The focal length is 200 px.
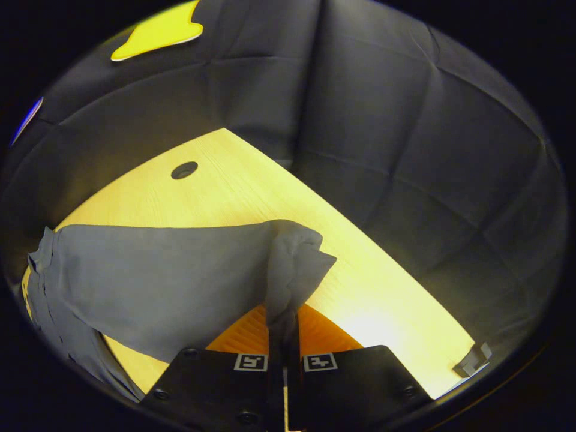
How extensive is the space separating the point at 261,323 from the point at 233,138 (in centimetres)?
38.8

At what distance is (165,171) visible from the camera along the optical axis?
302 mm

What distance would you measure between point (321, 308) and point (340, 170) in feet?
1.321

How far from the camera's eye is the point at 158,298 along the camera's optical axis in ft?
0.466

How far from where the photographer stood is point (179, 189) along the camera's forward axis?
26.2cm

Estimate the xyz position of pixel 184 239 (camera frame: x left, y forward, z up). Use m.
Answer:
(0.116, 0.194, -0.029)

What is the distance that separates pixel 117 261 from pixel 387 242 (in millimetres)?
640

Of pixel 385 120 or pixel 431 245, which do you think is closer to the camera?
pixel 385 120

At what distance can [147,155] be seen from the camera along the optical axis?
33.2 centimetres

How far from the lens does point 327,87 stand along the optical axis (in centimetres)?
34.6

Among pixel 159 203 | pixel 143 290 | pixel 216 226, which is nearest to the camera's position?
pixel 143 290

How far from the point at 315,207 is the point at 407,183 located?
307mm

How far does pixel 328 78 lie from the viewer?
12.86 inches

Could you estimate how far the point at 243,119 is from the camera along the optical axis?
41.7cm

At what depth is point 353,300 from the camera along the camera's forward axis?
0.160 metres

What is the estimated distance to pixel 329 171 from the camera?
492 millimetres

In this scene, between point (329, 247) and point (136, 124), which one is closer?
point (329, 247)

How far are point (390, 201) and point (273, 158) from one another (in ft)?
1.162

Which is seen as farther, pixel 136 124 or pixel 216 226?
pixel 136 124

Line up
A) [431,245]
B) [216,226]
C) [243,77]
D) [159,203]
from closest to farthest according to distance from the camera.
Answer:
[216,226]
[159,203]
[243,77]
[431,245]

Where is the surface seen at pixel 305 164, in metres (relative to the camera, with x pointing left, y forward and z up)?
(-0.049, 0.527, 0.164)

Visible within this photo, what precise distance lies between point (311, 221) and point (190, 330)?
18.1 centimetres

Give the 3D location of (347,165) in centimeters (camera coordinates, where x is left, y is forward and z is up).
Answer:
(-15.0, 45.4, 14.2)
